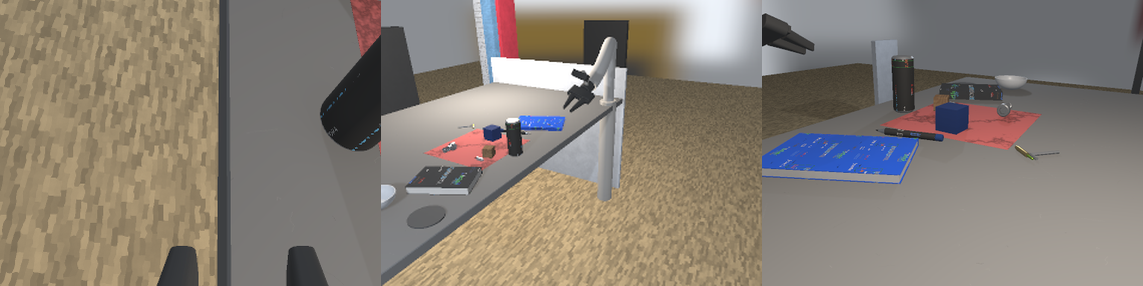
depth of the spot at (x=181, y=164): 98 centimeters
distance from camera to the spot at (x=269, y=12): 37 centimeters
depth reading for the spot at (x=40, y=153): 94 centimeters
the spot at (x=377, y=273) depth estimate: 28 centimeters
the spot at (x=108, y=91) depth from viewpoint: 103 centimeters
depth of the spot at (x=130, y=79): 106 centimeters
